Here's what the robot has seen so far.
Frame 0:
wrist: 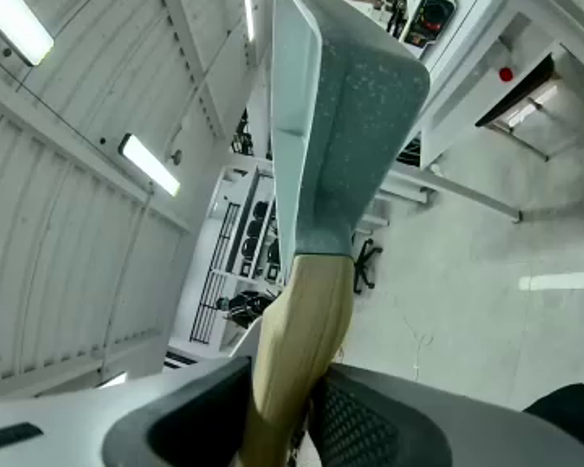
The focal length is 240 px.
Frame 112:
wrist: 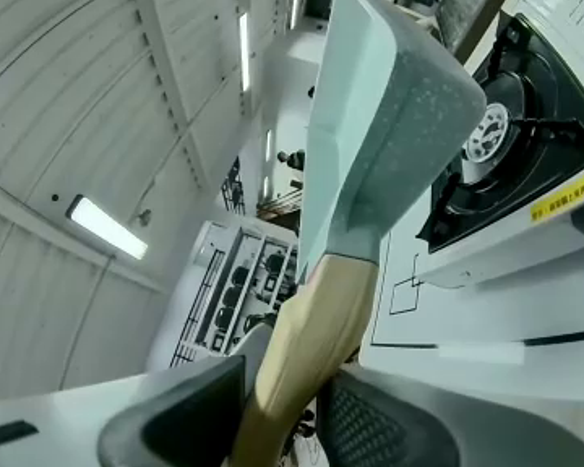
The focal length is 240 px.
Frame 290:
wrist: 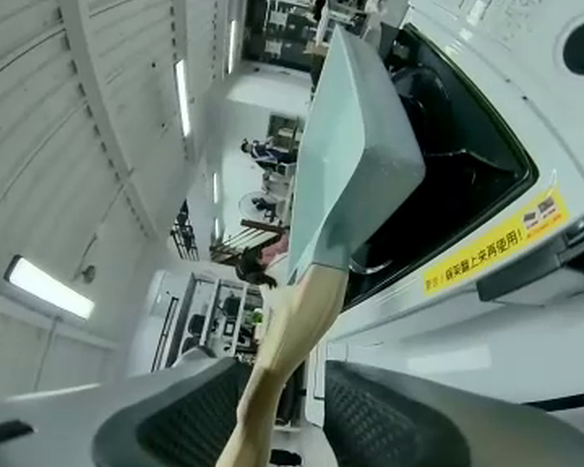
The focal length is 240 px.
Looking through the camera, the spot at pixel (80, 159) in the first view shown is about 1.53 meters away.
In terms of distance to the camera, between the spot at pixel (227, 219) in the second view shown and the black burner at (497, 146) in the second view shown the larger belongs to the spot at pixel (227, 219) in the second view shown.
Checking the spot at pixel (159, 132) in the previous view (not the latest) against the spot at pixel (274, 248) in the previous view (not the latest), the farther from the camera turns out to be the spot at pixel (274, 248) in the previous view (not the latest).
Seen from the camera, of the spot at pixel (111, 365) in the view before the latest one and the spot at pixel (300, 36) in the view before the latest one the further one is the spot at pixel (300, 36) in the view before the latest one.
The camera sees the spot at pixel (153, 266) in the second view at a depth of 3.44 meters.
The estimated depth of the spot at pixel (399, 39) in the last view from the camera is 0.19 meters.
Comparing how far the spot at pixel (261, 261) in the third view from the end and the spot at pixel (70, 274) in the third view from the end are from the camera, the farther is the spot at pixel (261, 261) in the third view from the end.
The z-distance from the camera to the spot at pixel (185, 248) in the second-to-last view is 3.96 meters.
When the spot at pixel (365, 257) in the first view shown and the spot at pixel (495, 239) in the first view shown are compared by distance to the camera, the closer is the spot at pixel (495, 239) in the first view shown.
